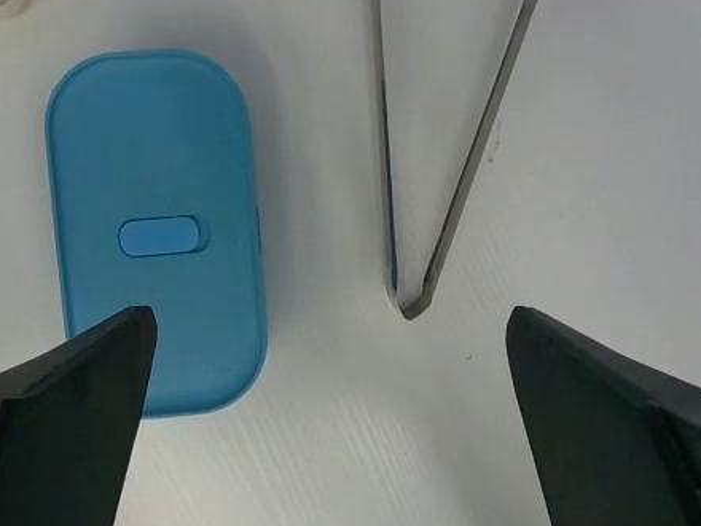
Guess how far the spot at (454, 325) is from the lens.
A. 0.177 meters
B. 1.848 meters
C. 0.386 meters
D. 0.845 meters
C. 0.386 meters

How far does the spot at (34, 421) lie from the point of view of this shot?
A. 0.048 meters
B. 0.092 meters
C. 0.175 meters
D. 0.333 meters
B. 0.092 meters

Not the pixel distance, the real one: how far is the spot at (234, 498) from the spot at (34, 421)?
A. 0.314 meters
B. 0.502 meters
A. 0.314 meters

What is the direct line distance between the spot at (454, 325) and the spot at (182, 439)?
A. 0.178 meters
B. 0.325 meters
C. 0.098 meters
D. 0.054 meters
A. 0.178 meters

Could you estimate how far the spot at (164, 359) is from the camera?
A. 0.155 meters
B. 0.674 meters
C. 0.323 meters
C. 0.323 meters

Camera-to-spot at (169, 357) range?
A. 0.323 meters
B. 0.221 meters
A. 0.323 meters

Are the camera and the spot at (182, 439) less than 0.91 meters apart?
A. Yes
B. No
A. Yes

